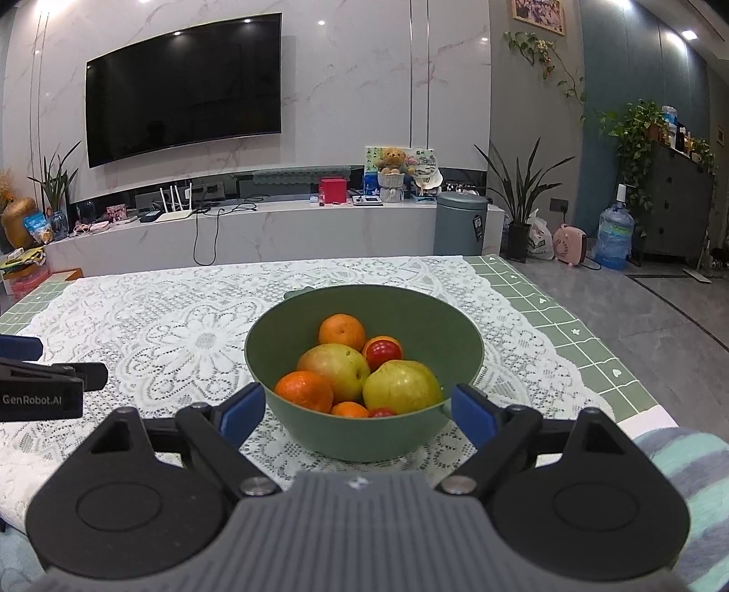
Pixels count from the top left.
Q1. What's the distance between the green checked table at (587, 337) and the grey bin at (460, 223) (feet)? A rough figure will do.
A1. 4

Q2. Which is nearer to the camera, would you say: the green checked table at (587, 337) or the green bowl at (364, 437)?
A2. green bowl

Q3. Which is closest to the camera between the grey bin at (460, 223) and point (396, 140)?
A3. grey bin at (460, 223)

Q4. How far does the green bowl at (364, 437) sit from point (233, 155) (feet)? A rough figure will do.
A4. 6

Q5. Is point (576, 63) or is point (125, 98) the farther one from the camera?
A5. point (576, 63)

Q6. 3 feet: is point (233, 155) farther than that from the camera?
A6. yes

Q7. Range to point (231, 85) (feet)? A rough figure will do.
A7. 5

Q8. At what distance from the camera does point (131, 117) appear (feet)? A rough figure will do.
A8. 4

